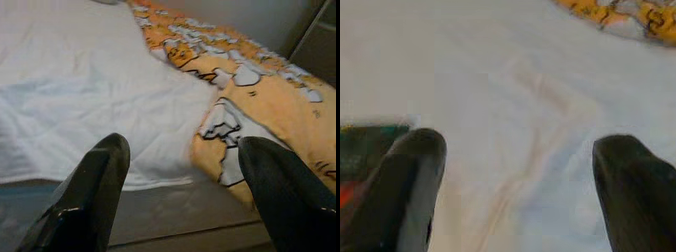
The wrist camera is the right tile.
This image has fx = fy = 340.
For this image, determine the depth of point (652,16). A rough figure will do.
Around 611 millimetres.

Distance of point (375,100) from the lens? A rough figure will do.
Its depth is about 404 millimetres.

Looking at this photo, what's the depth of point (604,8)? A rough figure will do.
That's 700 millimetres.

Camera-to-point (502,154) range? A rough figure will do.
Looks like 339 millimetres.

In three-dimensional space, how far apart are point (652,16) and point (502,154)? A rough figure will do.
I get 437 millimetres.

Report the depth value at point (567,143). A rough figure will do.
360 millimetres or so.

